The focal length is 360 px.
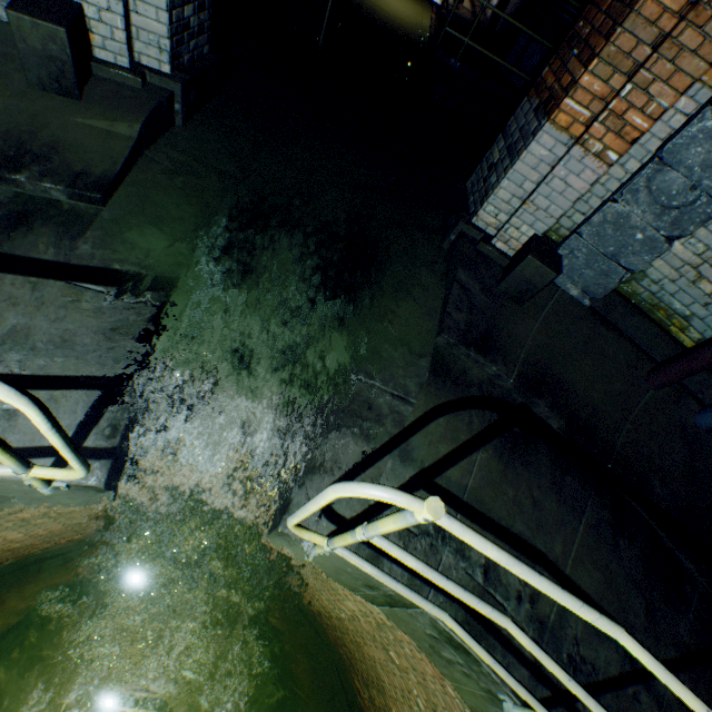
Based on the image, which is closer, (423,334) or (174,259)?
(174,259)

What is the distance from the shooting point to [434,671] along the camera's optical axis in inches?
138

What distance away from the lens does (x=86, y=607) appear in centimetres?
912

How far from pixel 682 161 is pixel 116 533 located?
790cm

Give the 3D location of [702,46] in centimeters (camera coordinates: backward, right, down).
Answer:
(-241, 234, -209)

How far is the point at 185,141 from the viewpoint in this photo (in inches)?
137

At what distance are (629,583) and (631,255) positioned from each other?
9.02 ft

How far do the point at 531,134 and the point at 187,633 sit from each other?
43.7 ft

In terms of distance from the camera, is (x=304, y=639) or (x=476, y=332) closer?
(x=476, y=332)

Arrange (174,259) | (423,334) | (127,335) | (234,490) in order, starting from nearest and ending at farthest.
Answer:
1. (127,335)
2. (234,490)
3. (174,259)
4. (423,334)

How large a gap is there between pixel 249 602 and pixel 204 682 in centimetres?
212

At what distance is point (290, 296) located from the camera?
3191mm

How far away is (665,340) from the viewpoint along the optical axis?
11.7ft

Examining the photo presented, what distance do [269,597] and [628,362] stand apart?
8529 mm

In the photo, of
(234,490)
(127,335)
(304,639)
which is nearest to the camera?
(127,335)

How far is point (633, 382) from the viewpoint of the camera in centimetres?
361

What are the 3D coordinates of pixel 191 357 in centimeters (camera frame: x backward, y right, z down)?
(-265, -122, 1)

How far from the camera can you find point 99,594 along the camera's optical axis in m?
9.30

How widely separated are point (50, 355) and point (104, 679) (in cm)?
1164

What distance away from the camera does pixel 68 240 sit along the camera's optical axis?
2.44m

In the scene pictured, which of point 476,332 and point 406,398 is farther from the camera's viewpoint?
point 476,332

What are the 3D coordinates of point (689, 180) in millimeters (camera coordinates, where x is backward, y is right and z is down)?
(-2793, 2614, -1375)

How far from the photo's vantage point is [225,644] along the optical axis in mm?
9922
